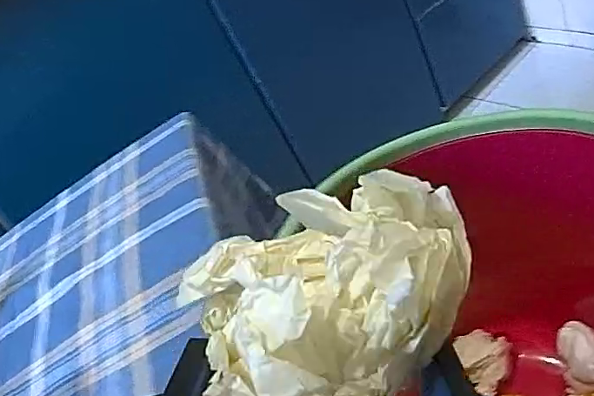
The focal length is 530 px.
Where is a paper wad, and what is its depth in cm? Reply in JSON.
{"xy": [323, 321], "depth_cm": 9.2}
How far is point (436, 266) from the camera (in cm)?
9.9
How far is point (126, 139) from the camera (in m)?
0.780
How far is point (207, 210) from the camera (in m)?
0.358
